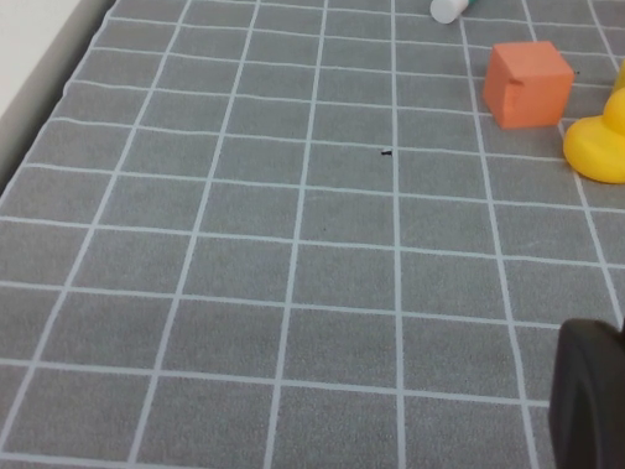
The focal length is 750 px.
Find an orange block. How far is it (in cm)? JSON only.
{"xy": [529, 76], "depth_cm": 42.1}
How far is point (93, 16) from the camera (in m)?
0.539
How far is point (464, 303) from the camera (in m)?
0.341
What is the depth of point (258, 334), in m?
0.324
